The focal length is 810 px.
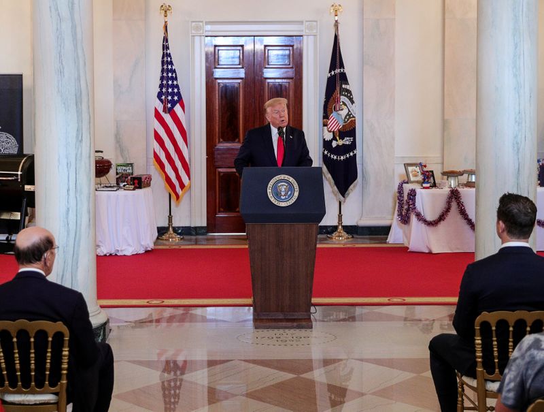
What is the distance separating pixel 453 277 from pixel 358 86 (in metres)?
4.26

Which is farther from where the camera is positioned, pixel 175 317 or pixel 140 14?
pixel 140 14

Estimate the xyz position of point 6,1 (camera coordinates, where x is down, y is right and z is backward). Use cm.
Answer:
(-288, -374, -1141)

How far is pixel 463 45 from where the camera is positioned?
11.5 metres

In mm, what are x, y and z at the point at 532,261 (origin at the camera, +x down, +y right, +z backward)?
(231, 1075, -3346)

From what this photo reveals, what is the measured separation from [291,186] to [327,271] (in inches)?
115

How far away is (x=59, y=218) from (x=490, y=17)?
3.07 meters

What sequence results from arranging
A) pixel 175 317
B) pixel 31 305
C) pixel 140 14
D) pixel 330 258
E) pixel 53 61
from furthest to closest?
1. pixel 140 14
2. pixel 330 258
3. pixel 175 317
4. pixel 53 61
5. pixel 31 305

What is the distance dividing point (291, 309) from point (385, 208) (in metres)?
5.77

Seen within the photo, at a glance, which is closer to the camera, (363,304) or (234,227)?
(363,304)

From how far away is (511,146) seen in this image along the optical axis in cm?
524

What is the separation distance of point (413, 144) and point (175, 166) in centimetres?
348

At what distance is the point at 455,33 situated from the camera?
1156 cm

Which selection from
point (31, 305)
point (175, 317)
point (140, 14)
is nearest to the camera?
point (31, 305)

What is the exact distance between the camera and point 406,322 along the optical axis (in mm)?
6434

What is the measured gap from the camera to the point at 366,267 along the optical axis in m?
9.00

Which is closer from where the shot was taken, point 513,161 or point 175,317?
point 513,161

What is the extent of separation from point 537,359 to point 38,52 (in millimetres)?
3876

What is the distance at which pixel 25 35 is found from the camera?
1143 cm

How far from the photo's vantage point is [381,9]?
37.9 feet

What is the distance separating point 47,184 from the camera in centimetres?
511

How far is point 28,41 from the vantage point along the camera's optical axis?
11.4 meters

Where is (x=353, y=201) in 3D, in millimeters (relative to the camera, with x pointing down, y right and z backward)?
(-60, 1195, -11906)
